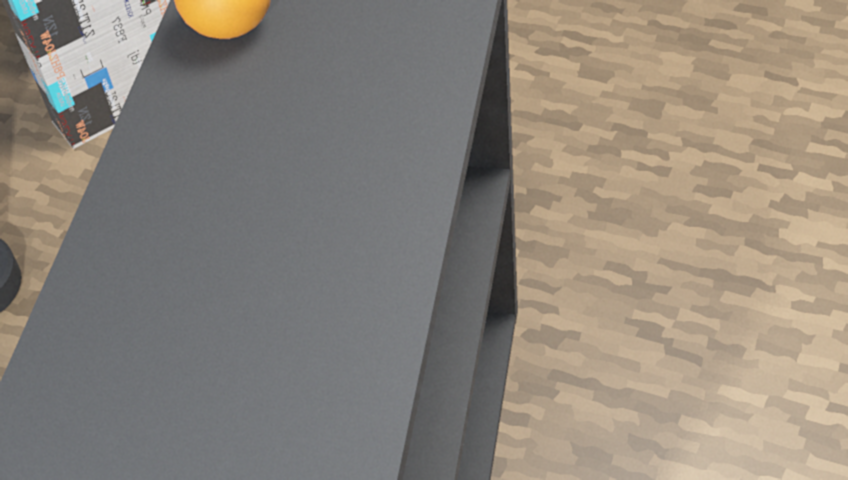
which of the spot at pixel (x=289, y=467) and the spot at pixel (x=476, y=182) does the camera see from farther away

The spot at pixel (x=476, y=182)

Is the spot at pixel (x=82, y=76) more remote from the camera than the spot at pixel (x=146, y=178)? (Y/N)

Y

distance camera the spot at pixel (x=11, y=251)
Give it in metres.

Around 1.29 m

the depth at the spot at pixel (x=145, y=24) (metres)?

Around 1.37 m

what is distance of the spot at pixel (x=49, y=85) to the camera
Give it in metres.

Around 1.34 m

